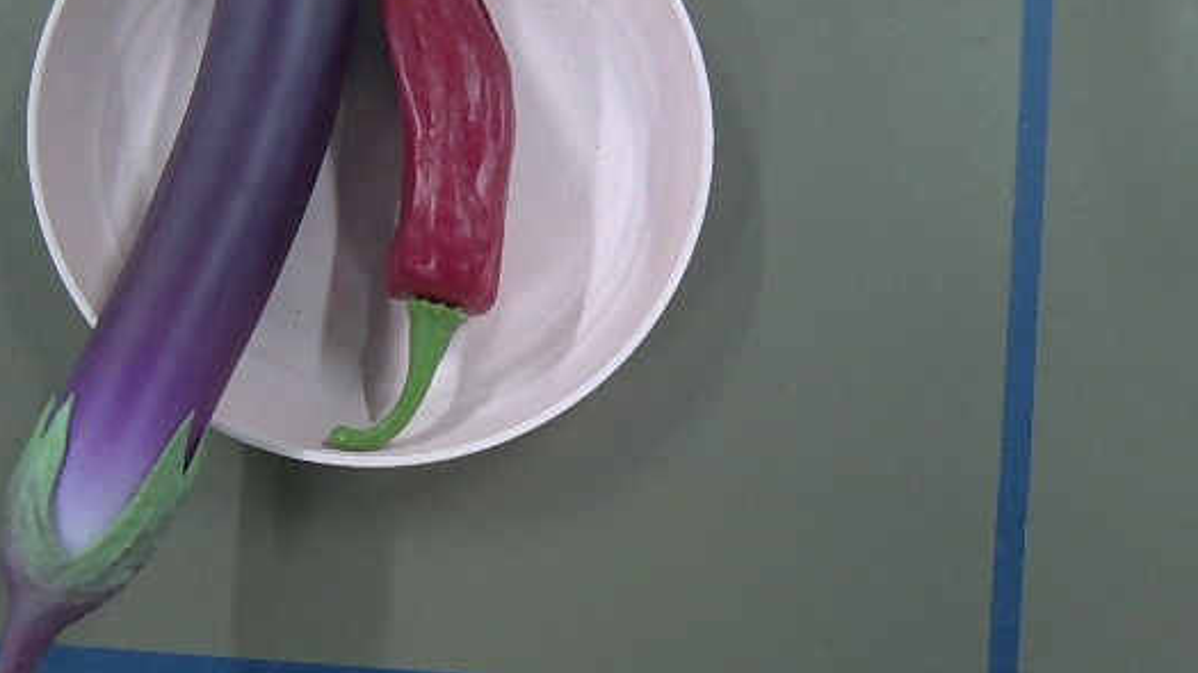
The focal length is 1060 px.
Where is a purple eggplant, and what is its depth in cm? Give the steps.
Location: (108, 461)
Endpoints: (121, 273), (253, 325)
Span in pixels = sqrt((253 - 121)^2 + (325 - 273)^2) = 142 px
Real span ≈ 3.6 cm
Depth = focal length * real span / span in pixels = 1060 * 3.6 / 142 = 26.9 cm
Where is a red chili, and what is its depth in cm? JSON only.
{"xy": [448, 55], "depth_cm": 30.4}
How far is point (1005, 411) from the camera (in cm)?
34.7
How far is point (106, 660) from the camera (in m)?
0.325
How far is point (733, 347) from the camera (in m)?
0.343
